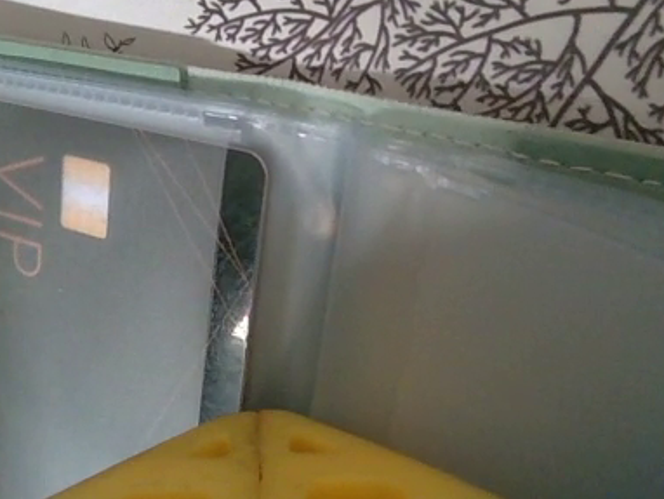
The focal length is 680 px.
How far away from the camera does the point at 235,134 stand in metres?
0.089

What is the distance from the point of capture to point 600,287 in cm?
7.7

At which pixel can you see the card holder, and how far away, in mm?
[524, 292], 80 mm

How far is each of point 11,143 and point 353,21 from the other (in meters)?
0.059

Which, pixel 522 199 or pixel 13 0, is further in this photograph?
pixel 13 0

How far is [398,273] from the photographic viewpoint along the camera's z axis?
3.40 inches

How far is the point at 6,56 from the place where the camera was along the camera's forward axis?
101mm

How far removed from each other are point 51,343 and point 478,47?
0.081 m

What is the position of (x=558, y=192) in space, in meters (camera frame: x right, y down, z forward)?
(0.024, -0.006, 0.076)

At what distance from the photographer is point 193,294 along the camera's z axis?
0.319 ft

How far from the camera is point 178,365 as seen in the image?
4.00 inches

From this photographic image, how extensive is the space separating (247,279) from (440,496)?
0.038 meters

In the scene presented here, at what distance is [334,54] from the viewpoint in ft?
0.277

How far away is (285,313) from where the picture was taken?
0.308ft

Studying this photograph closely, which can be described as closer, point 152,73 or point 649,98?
point 649,98

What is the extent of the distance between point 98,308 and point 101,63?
38 millimetres

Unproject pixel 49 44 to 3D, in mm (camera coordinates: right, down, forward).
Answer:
(-44, -32, 100)
